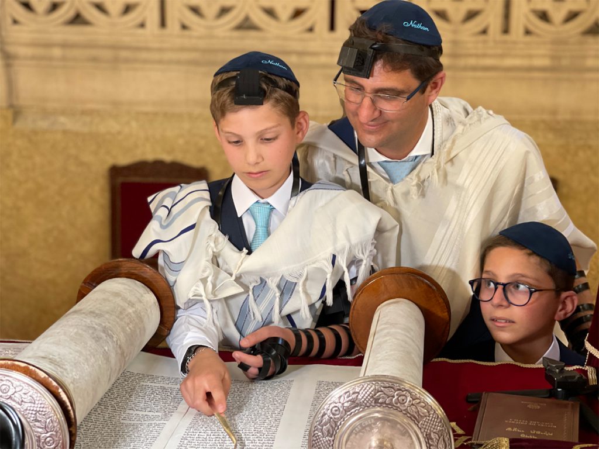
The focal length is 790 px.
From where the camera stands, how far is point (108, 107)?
4109 mm

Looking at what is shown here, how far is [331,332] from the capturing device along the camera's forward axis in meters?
2.12

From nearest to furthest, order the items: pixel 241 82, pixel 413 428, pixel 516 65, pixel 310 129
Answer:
pixel 413 428
pixel 241 82
pixel 310 129
pixel 516 65

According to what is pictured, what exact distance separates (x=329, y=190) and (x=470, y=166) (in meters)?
0.49

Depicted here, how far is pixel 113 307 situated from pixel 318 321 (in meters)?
0.62

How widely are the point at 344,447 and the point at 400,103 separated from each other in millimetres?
1109

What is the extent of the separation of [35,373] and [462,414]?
0.95 m

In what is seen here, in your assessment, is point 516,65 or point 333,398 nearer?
point 333,398

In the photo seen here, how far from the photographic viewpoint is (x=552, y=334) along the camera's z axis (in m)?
2.17

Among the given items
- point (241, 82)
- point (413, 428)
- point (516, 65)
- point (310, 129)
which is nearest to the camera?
point (413, 428)

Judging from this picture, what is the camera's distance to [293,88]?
2.08 m

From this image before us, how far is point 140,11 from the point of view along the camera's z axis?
13.3ft

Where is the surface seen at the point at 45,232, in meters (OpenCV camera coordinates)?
(-1.37, 0.05, 4.29)

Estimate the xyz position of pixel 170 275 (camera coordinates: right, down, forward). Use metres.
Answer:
(-0.35, 0.14, 2.12)

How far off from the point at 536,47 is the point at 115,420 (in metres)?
2.94

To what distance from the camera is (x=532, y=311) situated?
6.75ft

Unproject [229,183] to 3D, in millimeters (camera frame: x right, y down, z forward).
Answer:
(-197, -115, 2215)

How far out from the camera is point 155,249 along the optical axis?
2.12 meters

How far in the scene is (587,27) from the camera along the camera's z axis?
3.87m

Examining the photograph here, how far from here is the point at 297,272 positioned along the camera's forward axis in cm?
209

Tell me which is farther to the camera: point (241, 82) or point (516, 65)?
point (516, 65)

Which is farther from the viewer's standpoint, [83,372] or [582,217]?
[582,217]

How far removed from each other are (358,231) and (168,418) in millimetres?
686
